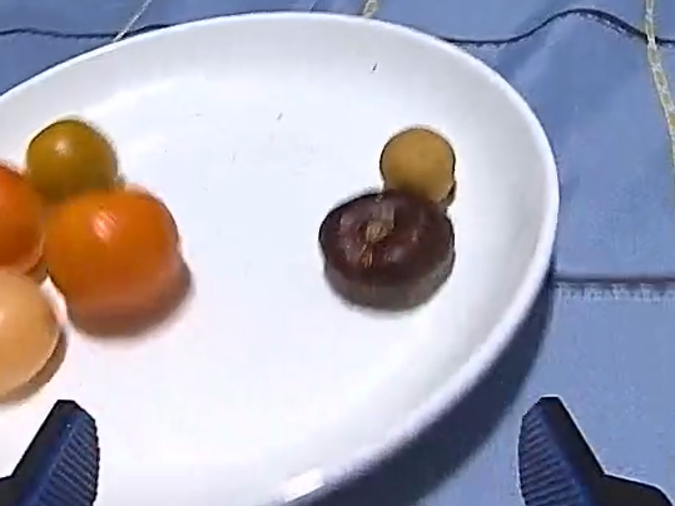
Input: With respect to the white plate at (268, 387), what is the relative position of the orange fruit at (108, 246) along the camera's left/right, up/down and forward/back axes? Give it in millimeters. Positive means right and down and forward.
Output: -51, -42, 9
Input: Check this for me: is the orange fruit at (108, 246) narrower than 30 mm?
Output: No.
